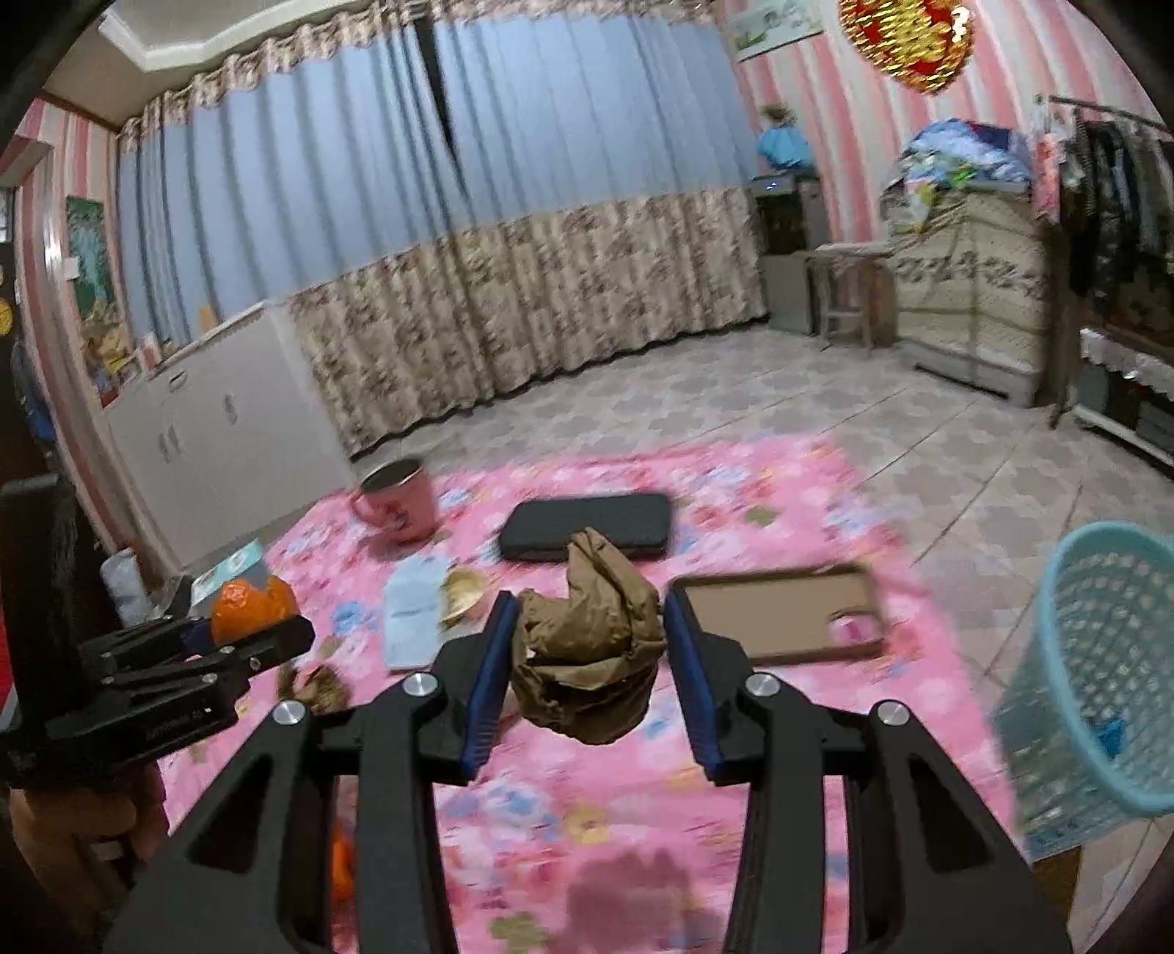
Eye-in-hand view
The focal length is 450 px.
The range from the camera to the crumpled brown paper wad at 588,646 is 101mm.
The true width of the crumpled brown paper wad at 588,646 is 37mm.
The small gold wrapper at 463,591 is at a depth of 340mm.
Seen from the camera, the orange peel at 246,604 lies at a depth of 154mm.
